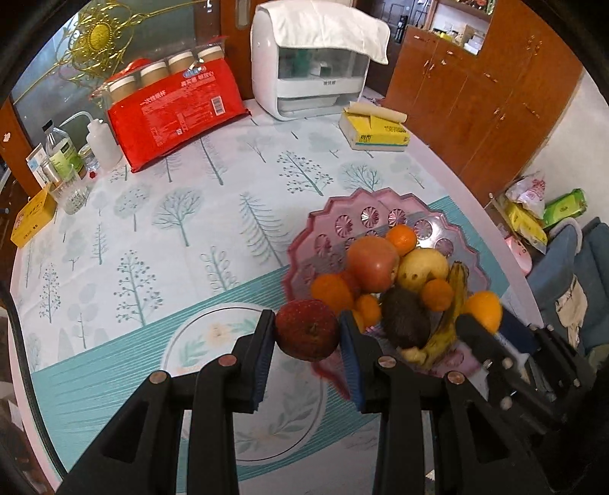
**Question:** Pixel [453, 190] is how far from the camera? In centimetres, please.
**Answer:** Its depth is about 43.2 centimetres.

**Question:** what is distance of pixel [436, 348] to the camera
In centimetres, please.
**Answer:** It's roughly 21.2 centimetres from the lens.

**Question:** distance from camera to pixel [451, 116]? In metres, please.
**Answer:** Roughly 1.293 metres.

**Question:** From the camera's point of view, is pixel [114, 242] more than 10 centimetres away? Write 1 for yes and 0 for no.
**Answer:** 1

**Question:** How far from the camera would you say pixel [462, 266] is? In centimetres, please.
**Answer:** Somewhere near 23.4 centimetres.

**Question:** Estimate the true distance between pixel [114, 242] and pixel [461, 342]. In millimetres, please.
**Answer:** My estimate is 541 millimetres.

